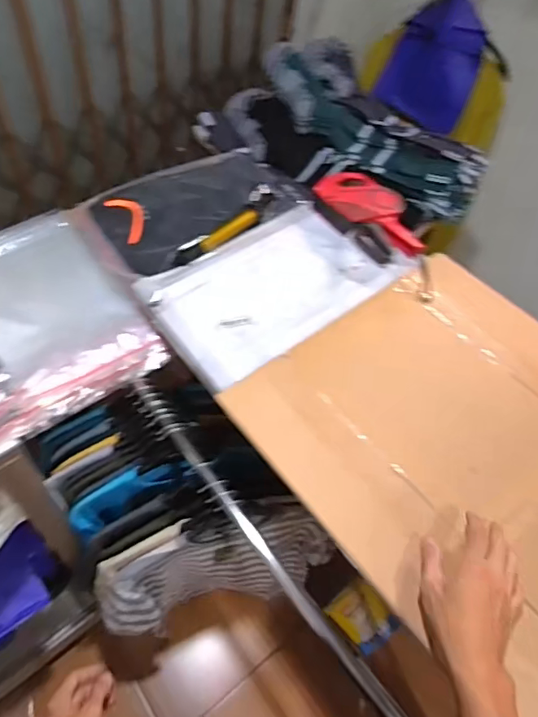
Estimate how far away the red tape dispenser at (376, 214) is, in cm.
93.0
